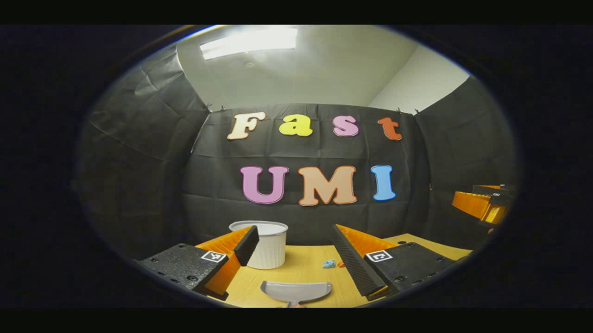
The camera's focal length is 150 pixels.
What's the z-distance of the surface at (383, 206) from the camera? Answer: Looks like 58.5 cm.
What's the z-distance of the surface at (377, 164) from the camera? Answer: Looks like 62.1 cm.
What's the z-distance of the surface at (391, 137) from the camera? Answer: Looks like 64.4 cm.
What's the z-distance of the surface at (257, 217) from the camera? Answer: Looks like 59.8 cm.
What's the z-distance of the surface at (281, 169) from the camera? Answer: Looks like 63.1 cm.
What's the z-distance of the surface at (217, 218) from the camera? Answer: Looks like 59.8 cm.
